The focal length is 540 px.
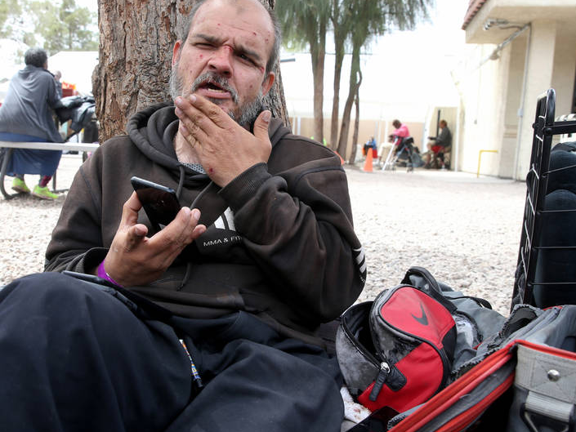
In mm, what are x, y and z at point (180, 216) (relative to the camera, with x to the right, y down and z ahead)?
(-285, 2, 1419)

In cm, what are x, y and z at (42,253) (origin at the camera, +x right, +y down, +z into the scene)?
(-201, 31, 426)

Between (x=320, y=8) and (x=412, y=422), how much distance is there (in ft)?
49.3

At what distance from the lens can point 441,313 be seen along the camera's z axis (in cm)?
177

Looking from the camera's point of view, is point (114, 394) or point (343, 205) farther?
point (343, 205)

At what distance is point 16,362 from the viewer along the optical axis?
92 cm

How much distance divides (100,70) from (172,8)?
0.53 meters

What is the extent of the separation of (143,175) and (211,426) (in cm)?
92

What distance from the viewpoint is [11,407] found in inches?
34.9

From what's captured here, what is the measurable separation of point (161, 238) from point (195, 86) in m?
0.69

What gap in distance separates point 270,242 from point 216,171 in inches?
11.2

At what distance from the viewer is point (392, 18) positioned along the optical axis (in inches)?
626

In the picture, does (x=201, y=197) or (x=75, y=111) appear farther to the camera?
(x=75, y=111)

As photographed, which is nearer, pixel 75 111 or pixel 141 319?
pixel 141 319

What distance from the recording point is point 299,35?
15639mm

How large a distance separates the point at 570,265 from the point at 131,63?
6.91 feet

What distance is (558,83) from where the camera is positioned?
566 inches

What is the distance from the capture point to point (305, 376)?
4.71 ft

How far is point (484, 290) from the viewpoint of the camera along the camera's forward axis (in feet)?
12.3

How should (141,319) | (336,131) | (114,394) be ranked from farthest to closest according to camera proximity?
(336,131) > (141,319) > (114,394)

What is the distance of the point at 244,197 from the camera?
1.57 meters

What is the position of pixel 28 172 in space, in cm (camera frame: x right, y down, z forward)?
(-334, -56, 672)

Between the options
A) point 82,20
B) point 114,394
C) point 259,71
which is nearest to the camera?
point 114,394
